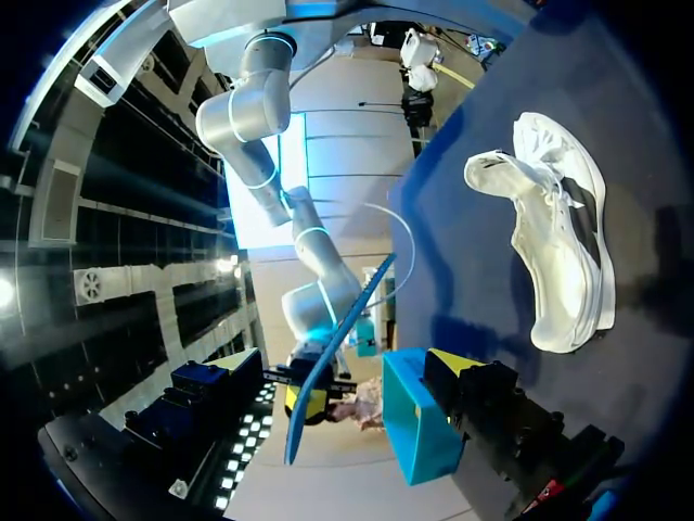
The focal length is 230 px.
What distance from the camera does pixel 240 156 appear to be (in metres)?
0.404

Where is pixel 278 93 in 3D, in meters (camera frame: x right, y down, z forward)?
(-0.122, -0.314, 0.319)

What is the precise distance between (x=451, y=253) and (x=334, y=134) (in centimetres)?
210.5

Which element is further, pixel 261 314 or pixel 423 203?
pixel 261 314

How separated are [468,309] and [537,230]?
31.3cm

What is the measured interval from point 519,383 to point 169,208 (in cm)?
496.2

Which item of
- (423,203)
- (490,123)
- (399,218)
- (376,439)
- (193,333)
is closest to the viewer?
(490,123)

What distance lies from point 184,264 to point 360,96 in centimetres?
433.0

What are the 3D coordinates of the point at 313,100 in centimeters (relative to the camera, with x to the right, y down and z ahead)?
(-33.7, -180.7, 201.8)

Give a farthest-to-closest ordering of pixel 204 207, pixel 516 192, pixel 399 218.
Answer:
pixel 204 207 → pixel 399 218 → pixel 516 192

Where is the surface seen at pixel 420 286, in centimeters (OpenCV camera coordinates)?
(25.6, 6.8, 74.8)

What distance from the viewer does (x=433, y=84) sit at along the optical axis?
1562 millimetres

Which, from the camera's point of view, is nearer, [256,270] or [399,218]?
[399,218]

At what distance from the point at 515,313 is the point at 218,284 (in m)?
5.806

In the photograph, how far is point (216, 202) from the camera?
4800 mm

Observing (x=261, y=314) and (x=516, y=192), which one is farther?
(x=261, y=314)

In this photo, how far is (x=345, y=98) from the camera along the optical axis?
2.034m

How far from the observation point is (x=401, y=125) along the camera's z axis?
6.915ft

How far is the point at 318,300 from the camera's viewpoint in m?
0.481

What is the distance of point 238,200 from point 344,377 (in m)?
1.654

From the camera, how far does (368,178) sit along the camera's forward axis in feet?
7.161

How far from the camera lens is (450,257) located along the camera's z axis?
53.9 cm

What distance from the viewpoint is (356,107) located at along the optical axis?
2.061 metres
